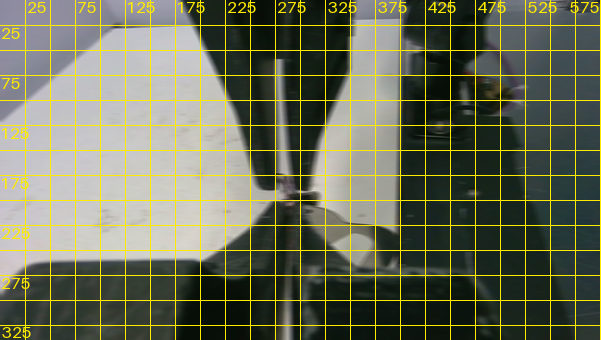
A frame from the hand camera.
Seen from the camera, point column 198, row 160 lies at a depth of 428 millimetres.
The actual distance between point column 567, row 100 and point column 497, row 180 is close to 185 millimetres.
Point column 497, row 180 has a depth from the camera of 343 millimetres.
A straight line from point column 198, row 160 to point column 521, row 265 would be 392 millimetres long.
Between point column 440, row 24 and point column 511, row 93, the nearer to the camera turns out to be point column 440, row 24.
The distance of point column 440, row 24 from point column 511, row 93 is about 182 millimetres.
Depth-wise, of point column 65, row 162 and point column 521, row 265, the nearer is point column 521, row 265.
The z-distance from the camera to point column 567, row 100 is 408 millimetres.
